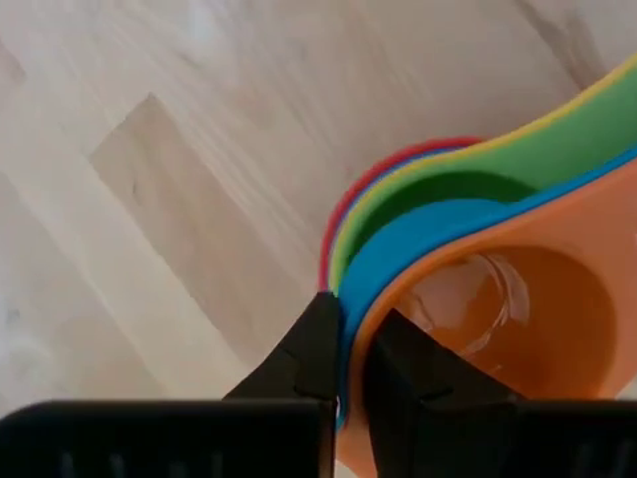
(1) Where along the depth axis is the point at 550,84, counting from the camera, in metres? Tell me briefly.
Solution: Seen from the camera, the point at 550,84 lies at a depth of 0.162 m.
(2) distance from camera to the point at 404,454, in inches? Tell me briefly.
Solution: The distance between the lens and the point at 404,454 is 2.6 in.
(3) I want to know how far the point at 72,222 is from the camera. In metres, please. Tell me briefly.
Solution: The camera sees the point at 72,222 at a depth of 0.213 m.
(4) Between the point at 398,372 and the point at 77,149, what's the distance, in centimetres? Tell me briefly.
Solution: The point at 77,149 lies at a distance from the point at 398,372 of about 20.1 cm.
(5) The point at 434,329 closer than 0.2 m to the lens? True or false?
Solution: true
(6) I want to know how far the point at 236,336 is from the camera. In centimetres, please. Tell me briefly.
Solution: The point at 236,336 sits 20.3 cm from the camera.
